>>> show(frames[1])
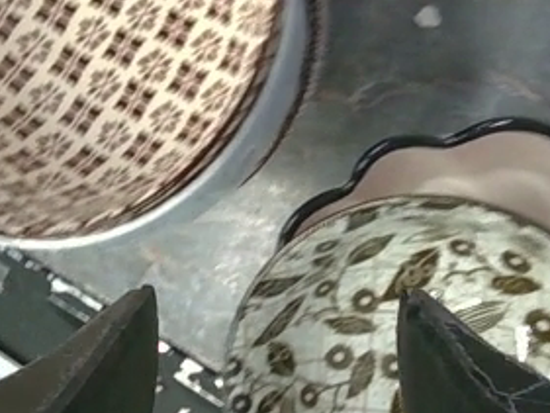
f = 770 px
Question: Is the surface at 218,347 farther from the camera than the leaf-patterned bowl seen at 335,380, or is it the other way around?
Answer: surface at 218,347

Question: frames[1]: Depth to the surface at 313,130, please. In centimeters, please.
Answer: 26.3

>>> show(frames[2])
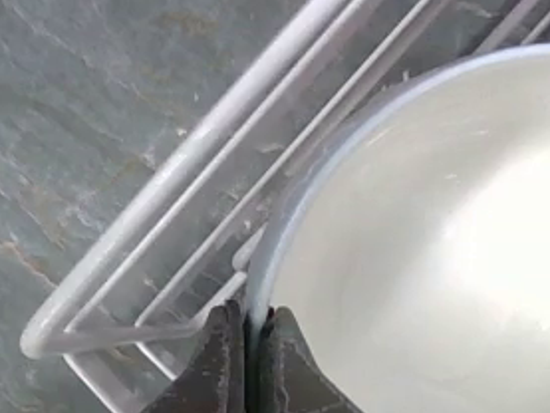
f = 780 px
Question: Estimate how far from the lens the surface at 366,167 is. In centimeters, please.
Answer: 14.6

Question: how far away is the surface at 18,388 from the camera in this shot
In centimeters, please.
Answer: 29.7

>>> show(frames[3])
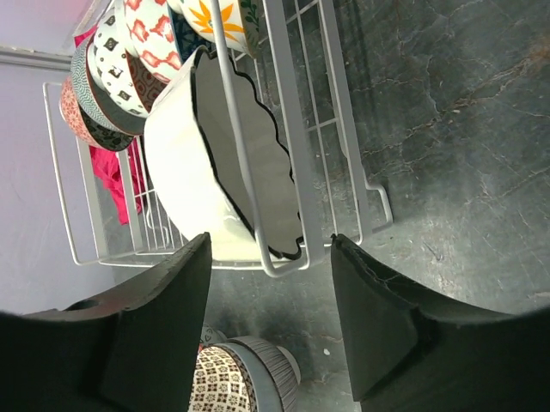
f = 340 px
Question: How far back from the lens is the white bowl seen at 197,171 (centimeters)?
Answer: 16.1

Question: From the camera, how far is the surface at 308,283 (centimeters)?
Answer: 33.5

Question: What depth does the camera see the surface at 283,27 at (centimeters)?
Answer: 18.4

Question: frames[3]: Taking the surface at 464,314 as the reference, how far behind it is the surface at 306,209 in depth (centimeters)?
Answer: 11.8

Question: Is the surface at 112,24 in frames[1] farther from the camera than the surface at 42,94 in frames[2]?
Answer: Nope.

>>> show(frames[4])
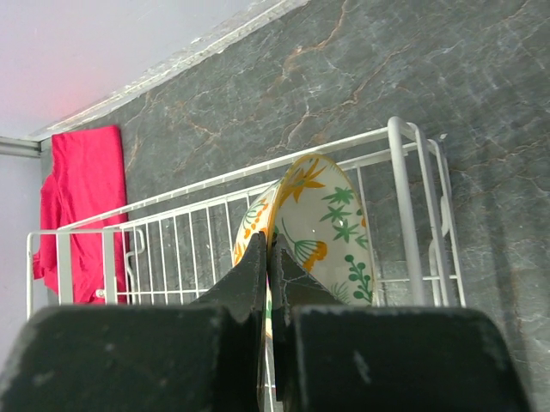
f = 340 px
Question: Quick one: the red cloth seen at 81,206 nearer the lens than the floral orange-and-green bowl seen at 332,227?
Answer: Nope.

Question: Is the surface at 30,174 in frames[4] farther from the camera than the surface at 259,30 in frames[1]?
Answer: Yep.

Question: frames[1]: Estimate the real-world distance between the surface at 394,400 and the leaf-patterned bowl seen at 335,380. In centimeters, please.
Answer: 2.0

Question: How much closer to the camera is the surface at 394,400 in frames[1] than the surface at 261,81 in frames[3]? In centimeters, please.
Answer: 10.1

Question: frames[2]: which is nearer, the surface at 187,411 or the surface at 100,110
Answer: surface at 187,411

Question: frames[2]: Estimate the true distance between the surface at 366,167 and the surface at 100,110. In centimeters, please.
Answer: 18.3

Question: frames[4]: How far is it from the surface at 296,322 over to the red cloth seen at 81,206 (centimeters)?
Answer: 61.5

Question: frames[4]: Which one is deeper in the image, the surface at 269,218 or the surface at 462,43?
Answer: surface at 462,43

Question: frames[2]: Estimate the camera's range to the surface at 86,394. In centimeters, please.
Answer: 29.2

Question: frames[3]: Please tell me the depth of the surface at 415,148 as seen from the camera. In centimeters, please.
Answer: 24.0

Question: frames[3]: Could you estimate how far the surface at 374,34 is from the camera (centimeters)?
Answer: 25.0

